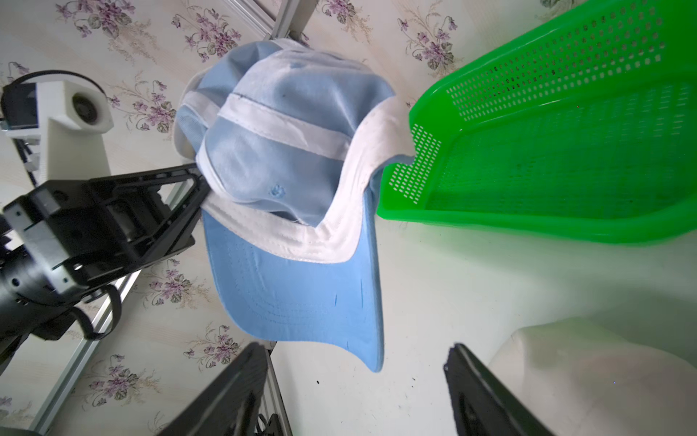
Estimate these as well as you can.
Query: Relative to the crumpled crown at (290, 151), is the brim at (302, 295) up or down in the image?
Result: down
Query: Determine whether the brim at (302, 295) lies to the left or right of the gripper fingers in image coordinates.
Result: left
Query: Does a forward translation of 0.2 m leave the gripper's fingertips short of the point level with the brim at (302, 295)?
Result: nope
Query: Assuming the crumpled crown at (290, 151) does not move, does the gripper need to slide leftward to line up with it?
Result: yep
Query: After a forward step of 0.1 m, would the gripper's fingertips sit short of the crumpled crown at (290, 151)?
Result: nope
